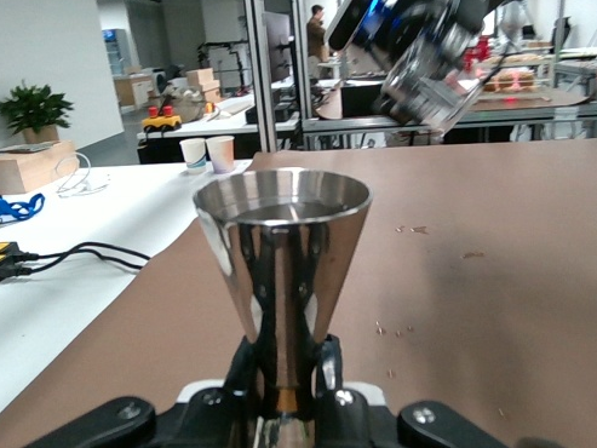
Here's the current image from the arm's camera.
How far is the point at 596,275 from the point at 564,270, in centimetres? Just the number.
3.5
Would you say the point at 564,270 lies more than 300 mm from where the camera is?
yes
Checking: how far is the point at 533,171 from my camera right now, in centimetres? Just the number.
98.3
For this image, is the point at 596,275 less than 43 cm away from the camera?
no
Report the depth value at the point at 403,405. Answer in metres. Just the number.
0.397
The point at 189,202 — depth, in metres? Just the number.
1.007
